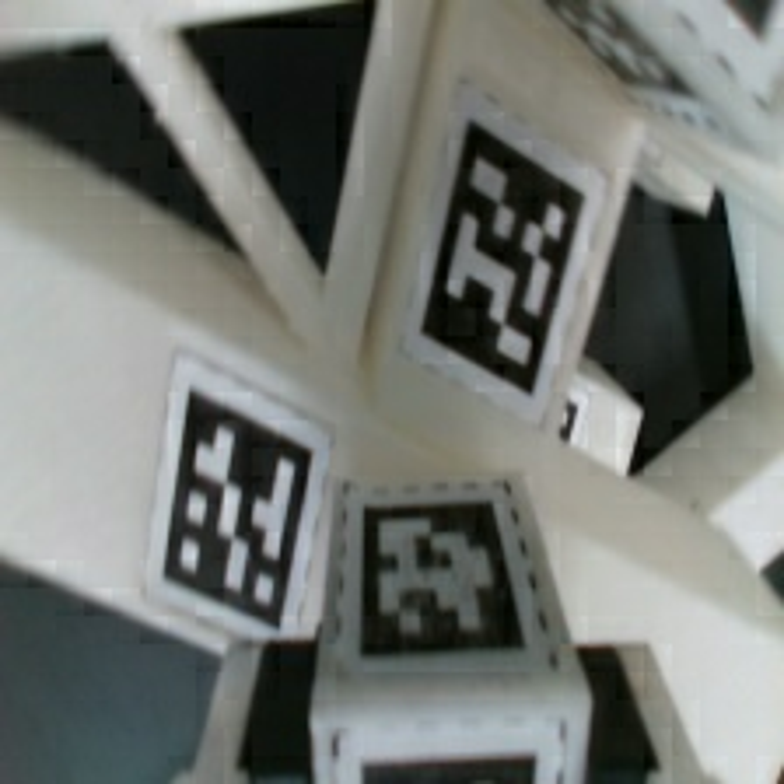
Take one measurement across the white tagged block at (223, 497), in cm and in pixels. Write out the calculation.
Real size: about 2.6 cm
Opposite edges: (160, 489), (316, 511)
Apparent size = sqrt((316 - 160)^2 + (511 - 489)^2) = 158 px
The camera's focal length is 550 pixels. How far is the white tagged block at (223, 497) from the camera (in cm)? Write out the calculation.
Distance from the camera = focal length * real size / apparent size = 550 * 2.6 / 158 = 9.1 cm
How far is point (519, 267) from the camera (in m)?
0.091
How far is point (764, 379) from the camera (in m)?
0.213
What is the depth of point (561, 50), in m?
0.085
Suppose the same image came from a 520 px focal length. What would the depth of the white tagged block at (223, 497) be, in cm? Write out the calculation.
Distance from the camera = focal length * real size / apparent size = 520 * 2.6 / 158 = 8.6 cm
